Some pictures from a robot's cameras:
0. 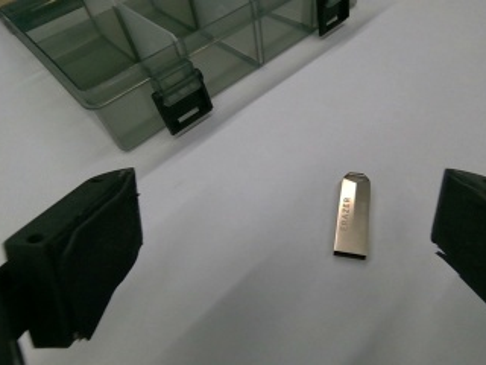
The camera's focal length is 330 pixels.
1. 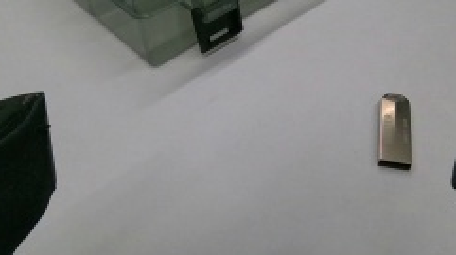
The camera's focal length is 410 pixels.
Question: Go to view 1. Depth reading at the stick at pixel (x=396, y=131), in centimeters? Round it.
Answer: 17

